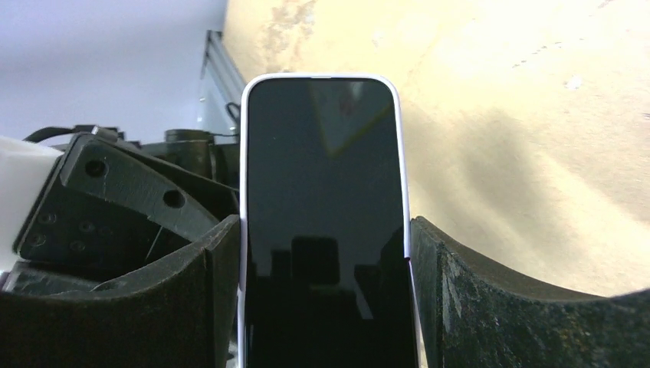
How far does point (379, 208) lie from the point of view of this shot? 14.4 cm
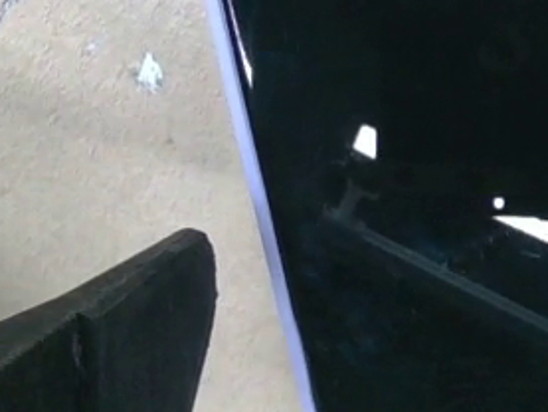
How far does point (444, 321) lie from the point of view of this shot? 16.6 cm
